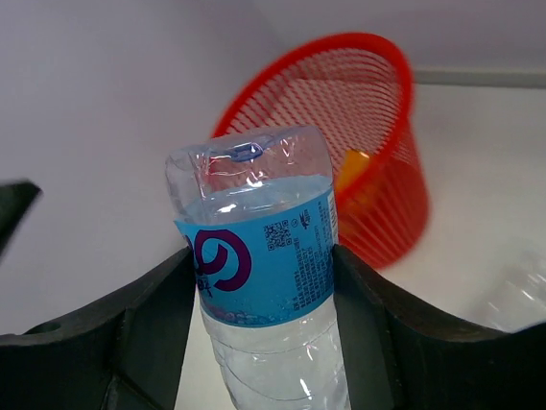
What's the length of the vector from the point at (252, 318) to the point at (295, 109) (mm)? 414
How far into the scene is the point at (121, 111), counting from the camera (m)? 0.62
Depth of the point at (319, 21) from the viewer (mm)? 689
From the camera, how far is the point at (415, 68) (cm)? 64
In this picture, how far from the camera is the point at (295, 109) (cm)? 51
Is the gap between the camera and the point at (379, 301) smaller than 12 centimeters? Yes.
